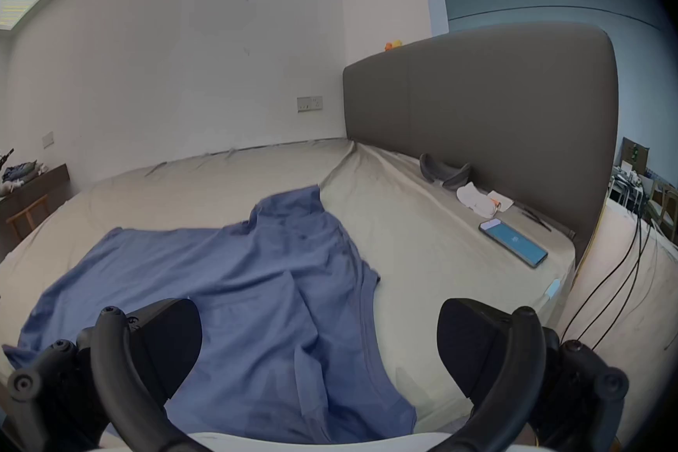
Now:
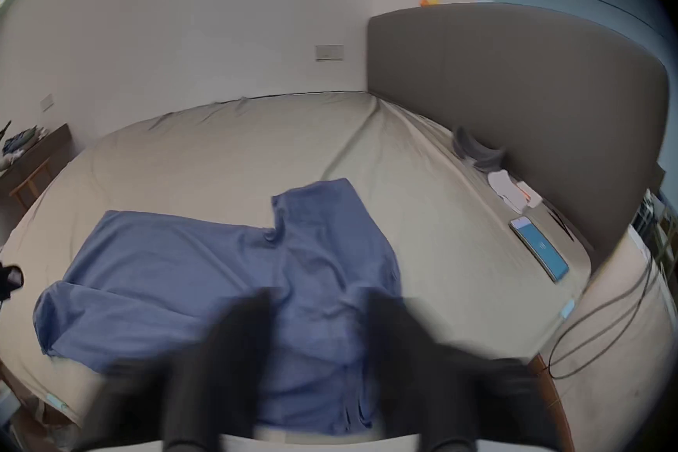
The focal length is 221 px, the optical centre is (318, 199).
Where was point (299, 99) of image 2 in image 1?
[283, 148]
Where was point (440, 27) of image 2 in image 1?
[402, 67]
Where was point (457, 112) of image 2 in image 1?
[425, 142]
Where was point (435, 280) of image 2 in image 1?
[404, 278]
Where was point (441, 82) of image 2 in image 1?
[408, 118]
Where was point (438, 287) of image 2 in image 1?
[407, 283]
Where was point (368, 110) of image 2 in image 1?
[345, 152]
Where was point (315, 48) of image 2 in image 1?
[297, 100]
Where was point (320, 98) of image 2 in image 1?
[302, 146]
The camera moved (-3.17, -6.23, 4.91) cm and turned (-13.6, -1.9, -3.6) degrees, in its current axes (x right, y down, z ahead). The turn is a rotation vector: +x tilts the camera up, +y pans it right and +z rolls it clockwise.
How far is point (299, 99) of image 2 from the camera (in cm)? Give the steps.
In image 1: (283, 148)
Lens distortion: too large to triangulate
Estimated depth ≈ 112.9 cm
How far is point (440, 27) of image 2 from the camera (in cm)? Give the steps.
In image 1: (402, 67)
Lens distortion: too large to triangulate
Estimated depth ≈ 57.4 cm
